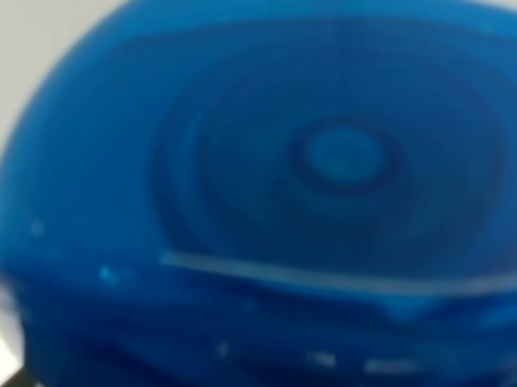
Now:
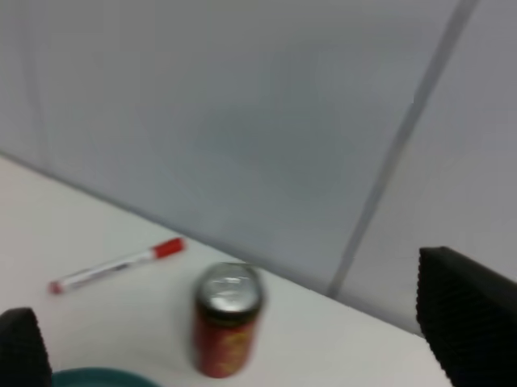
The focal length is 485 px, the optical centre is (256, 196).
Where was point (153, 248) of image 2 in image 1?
out of view
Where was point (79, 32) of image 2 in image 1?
out of view
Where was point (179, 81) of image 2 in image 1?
out of view
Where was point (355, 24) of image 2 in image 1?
out of view
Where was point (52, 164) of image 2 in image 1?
out of view
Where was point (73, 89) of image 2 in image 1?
out of view
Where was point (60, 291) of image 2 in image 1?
out of view
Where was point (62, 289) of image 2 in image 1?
out of view
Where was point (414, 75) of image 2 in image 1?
out of view
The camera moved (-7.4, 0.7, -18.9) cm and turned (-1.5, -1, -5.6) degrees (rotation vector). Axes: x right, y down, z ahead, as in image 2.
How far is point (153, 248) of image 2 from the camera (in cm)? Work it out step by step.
Same point in image 1: out of view, so can't triangulate
Depth ≈ 52.4 cm
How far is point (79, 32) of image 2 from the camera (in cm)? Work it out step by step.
Same point in image 1: out of view, so can't triangulate
Depth ≈ 44.6 cm
